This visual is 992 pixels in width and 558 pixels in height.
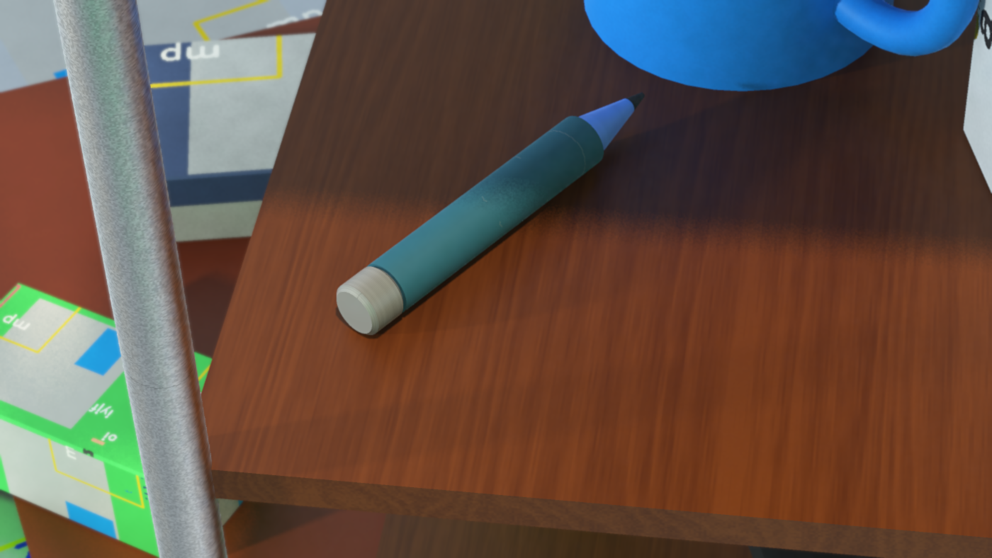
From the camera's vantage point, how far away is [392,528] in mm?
766

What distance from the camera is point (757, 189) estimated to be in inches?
22.44

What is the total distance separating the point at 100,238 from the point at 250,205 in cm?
39.8

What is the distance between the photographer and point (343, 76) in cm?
60.4

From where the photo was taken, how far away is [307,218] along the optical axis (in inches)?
22.37

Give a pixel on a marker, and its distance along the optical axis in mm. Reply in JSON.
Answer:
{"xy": [479, 217], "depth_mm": 550}

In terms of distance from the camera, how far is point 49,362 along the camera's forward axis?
0.782 m

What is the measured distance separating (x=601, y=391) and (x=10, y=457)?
305mm

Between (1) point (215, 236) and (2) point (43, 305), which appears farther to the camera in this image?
(1) point (215, 236)

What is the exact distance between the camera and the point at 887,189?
56.9 cm

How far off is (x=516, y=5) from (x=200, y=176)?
0.257 metres

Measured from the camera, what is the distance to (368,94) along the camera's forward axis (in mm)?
599

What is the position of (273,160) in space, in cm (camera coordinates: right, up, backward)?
(-7.4, 4.0, -85.9)

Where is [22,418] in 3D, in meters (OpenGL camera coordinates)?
(-0.141, -0.041, -0.766)

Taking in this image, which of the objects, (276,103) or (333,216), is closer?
(333,216)

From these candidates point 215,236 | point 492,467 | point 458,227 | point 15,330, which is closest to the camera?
point 492,467

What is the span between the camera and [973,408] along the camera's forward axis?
0.520 meters

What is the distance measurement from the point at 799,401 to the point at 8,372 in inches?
13.07
